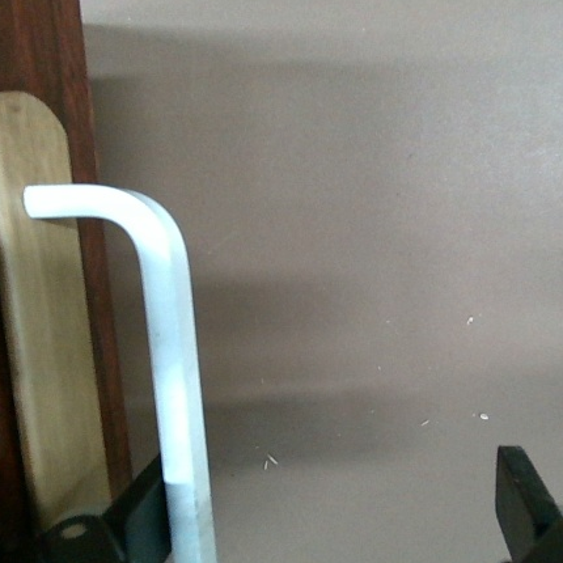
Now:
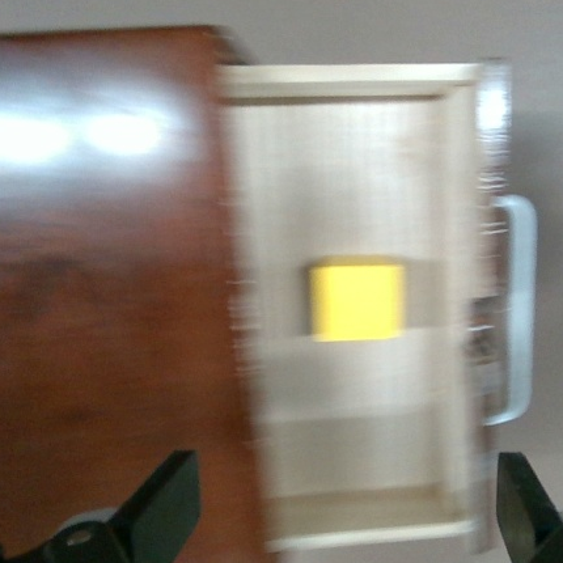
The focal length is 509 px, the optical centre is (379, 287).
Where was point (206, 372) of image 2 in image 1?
out of view
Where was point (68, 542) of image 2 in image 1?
on the gripper
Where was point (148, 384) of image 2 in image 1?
out of view
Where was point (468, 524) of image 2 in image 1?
out of view
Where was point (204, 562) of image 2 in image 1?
out of view
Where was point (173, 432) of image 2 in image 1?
out of view
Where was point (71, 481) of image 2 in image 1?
out of view
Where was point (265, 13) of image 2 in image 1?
out of view
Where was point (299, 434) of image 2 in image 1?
out of view
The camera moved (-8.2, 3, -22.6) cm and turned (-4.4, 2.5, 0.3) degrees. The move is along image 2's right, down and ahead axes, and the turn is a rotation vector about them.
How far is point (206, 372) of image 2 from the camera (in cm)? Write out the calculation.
Same point in image 1: out of view, so can't triangulate
Depth ≈ 28.7 cm
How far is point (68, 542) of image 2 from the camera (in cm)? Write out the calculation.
Same point in image 1: it moves with the camera, so can't triangulate
Depth ≈ 10.3 cm
